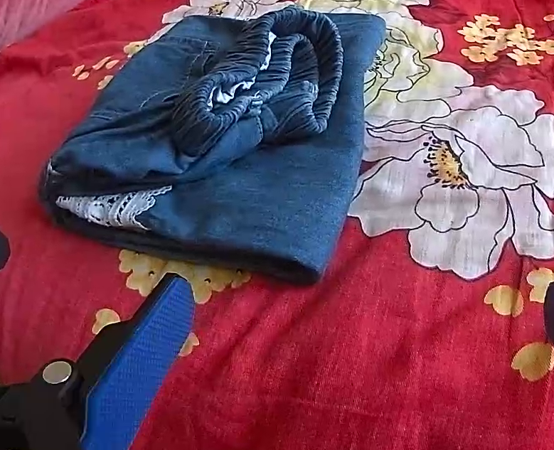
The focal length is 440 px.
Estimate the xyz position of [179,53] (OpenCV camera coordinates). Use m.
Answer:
(-0.075, -0.120, 0.295)

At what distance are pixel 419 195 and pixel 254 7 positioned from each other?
0.299m

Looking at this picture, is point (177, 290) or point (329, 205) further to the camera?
point (329, 205)

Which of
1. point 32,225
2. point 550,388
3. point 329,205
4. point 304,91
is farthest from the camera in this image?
point 32,225

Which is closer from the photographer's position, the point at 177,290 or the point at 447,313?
the point at 177,290

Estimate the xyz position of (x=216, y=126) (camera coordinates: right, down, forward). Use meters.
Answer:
(-0.031, -0.047, 0.210)

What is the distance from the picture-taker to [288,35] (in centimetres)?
25.4

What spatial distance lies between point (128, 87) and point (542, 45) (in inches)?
12.74

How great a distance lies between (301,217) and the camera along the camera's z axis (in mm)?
202

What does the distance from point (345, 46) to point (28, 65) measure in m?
0.440

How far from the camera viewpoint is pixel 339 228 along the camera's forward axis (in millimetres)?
204

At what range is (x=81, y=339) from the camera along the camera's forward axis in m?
0.217

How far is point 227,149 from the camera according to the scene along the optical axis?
0.229m

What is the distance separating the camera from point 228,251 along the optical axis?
0.669 feet

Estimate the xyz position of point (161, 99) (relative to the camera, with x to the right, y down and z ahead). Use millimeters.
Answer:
(-72, -73, 251)

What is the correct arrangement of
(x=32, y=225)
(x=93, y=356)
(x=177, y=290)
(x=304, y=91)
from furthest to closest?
(x=32, y=225) > (x=304, y=91) > (x=177, y=290) > (x=93, y=356)

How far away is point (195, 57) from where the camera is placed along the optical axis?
29.2 cm

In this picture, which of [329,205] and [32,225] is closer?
[329,205]

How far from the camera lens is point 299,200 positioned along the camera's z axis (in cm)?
20.9

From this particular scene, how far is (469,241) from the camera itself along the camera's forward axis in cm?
18.8

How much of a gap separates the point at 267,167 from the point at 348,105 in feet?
0.202

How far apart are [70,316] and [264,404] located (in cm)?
12.7

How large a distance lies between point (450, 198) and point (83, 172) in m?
0.193
